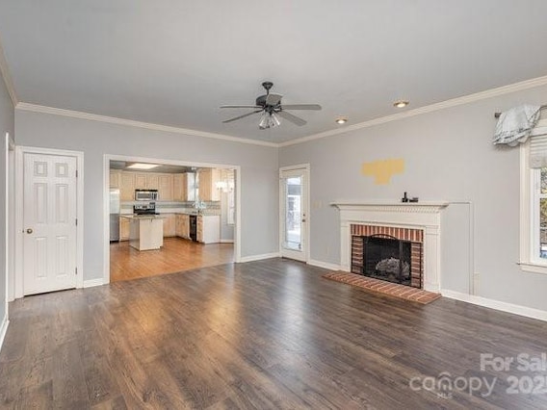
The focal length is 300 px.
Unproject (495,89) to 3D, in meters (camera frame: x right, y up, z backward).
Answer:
(2.71, 1.41, -3.72)

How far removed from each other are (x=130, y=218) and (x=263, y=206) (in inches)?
170

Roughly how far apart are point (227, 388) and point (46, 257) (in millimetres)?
3732

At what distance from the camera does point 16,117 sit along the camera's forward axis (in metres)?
4.17

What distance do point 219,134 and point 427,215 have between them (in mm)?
4011

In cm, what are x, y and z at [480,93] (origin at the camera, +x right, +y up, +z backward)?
(261, 141, -385)

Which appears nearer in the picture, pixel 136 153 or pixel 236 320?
pixel 236 320

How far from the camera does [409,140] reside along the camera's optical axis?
185 inches

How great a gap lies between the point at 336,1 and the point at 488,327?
345 cm

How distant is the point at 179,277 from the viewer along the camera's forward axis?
5278 mm

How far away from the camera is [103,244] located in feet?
15.9

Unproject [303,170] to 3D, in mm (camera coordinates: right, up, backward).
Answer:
(649, 731, -6493)

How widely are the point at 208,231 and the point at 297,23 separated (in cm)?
767

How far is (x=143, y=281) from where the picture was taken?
5.03m

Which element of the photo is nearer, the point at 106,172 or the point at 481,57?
the point at 481,57

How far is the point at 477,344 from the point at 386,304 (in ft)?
3.80

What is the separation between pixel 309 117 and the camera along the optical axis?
4945mm

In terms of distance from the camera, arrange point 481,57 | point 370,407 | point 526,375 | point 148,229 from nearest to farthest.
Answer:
point 370,407 < point 526,375 < point 481,57 < point 148,229

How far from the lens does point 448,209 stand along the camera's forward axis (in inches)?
169

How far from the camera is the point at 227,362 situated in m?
2.52

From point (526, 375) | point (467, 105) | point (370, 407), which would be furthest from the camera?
point (467, 105)

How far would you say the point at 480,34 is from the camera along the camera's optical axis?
99.3 inches

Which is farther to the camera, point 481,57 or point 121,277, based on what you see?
point 121,277
